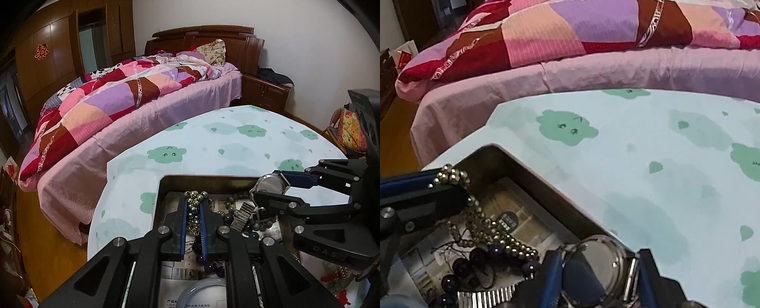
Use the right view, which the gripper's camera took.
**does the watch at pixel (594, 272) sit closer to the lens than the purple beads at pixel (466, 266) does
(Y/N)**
Y

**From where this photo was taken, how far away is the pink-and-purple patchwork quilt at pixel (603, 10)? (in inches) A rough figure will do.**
Approximately 28 inches

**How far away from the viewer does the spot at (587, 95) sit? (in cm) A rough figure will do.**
Approximately 29 centimeters

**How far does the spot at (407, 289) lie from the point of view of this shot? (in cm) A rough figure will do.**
Approximately 15 centimeters

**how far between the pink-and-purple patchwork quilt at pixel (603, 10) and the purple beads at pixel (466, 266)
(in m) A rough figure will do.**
Approximately 0.76 meters

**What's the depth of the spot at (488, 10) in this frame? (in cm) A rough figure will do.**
Approximately 108 centimeters

